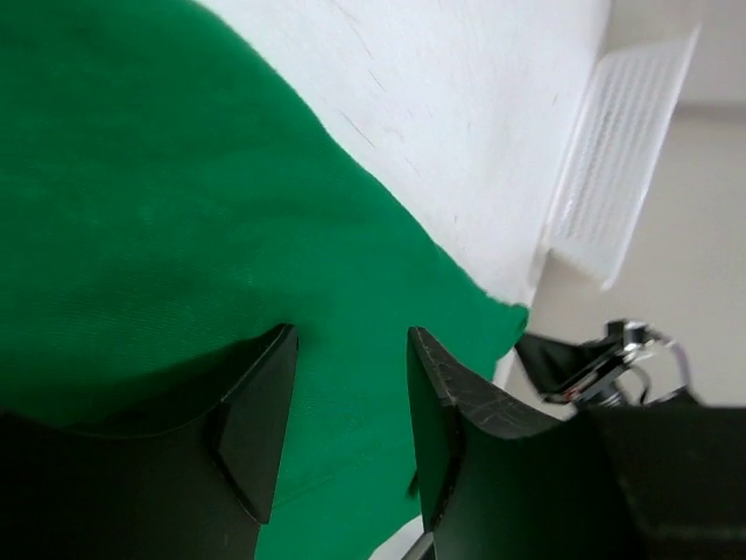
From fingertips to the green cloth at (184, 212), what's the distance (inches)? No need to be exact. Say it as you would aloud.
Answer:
three inches
